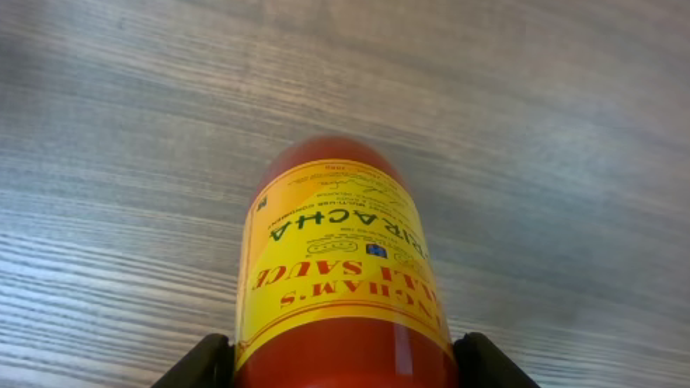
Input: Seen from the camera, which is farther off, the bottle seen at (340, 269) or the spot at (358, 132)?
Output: the spot at (358, 132)
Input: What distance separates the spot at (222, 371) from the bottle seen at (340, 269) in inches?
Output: about 1.2 in
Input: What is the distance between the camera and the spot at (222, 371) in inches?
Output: about 3.0 in
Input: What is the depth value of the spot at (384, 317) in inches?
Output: about 3.3 in
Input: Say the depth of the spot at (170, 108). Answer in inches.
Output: about 11.4 in
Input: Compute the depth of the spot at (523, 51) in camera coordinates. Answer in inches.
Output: about 12.3 in
